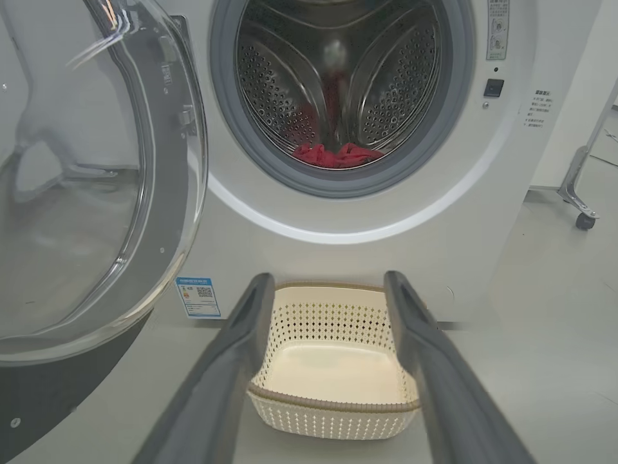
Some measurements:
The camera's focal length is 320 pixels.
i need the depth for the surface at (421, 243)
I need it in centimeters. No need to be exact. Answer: 49 cm
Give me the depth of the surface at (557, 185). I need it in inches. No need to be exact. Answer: 41 in
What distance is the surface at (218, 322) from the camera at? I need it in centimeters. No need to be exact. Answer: 60 cm
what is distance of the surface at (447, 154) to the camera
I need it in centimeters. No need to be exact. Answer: 43 cm
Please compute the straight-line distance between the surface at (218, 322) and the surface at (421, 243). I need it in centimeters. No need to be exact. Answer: 40 cm
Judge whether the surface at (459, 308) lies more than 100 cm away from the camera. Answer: no
